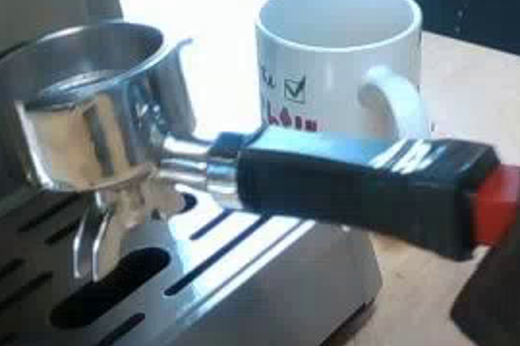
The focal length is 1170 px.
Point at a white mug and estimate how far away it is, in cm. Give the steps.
Pixel: (333, 68)
Endpoints: (260, 60), (420, 60)
Apparent size = 420 - 260 = 160 px
Real size ≈ 7.7 cm
Depth = focal length × real size / apparent size = 1170 × 7.7 / 160 = 56.3 cm
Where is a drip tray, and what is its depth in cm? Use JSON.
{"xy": [221, 300], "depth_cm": 43.6}
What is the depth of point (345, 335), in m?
0.508
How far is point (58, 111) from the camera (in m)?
0.348
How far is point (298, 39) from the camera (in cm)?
60.0
